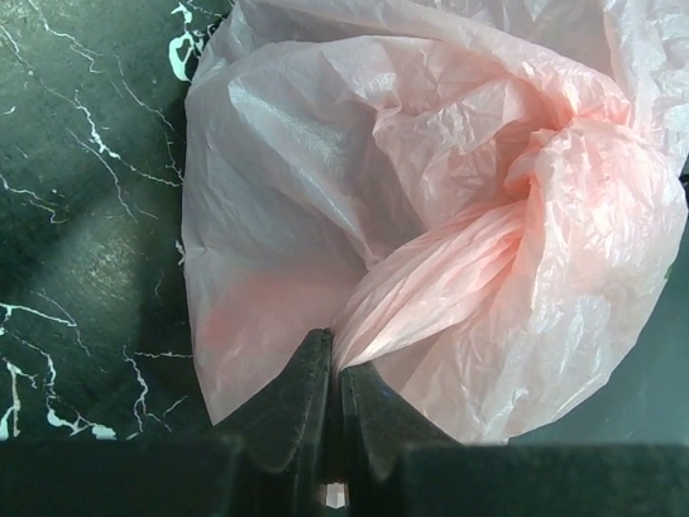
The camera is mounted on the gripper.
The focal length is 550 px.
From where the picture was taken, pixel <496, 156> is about 0.161 metres away.
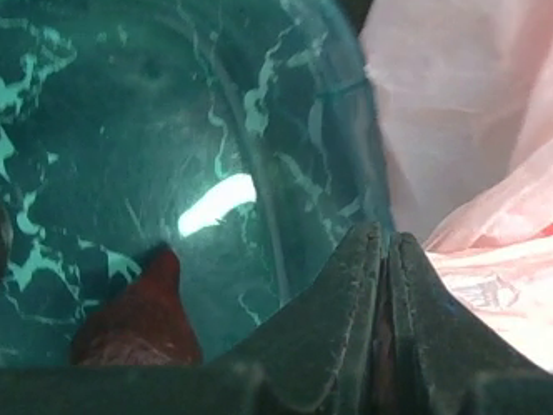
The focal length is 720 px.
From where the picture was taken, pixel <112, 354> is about 0.282 metres away.
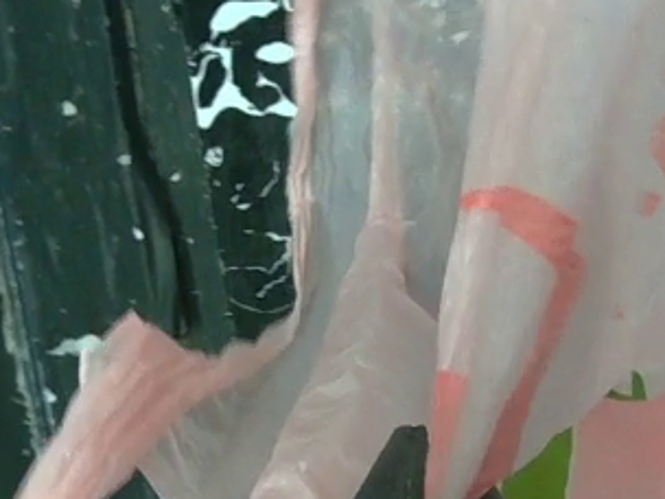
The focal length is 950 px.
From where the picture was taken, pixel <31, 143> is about 0.375 metres away.
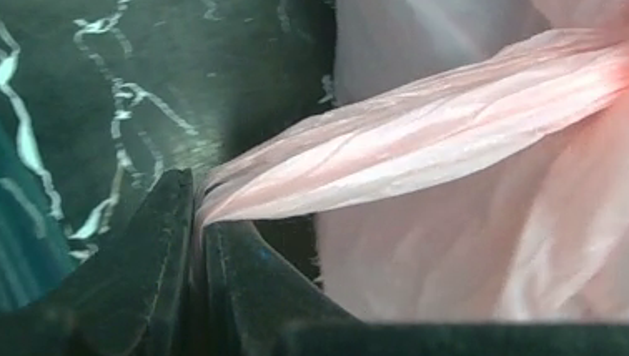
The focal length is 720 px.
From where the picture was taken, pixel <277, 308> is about 0.083 metres away.
